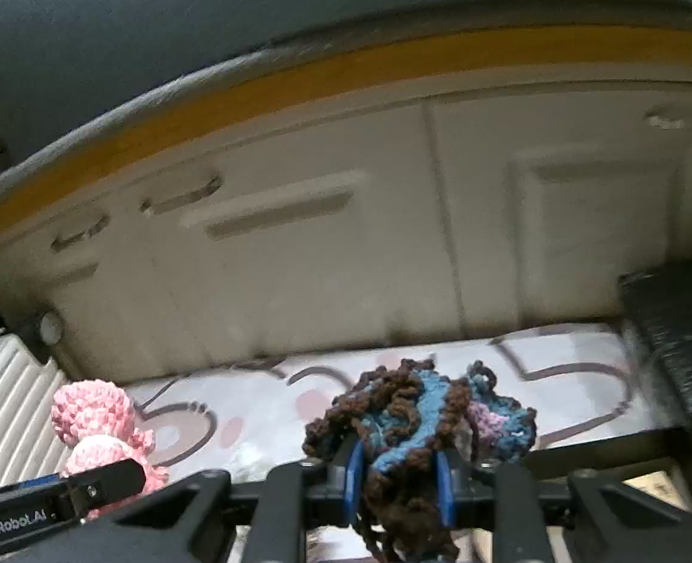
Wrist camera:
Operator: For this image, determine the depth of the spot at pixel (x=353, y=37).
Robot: Looking through the camera, the spot at pixel (x=353, y=37) is about 319 mm away.
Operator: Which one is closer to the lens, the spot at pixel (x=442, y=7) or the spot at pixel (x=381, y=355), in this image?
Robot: Of the spot at pixel (x=442, y=7) and the spot at pixel (x=381, y=355), the one in front from the camera's view is the spot at pixel (x=442, y=7).
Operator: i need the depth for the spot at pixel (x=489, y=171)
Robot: The depth of the spot at pixel (x=489, y=171) is 409 mm.
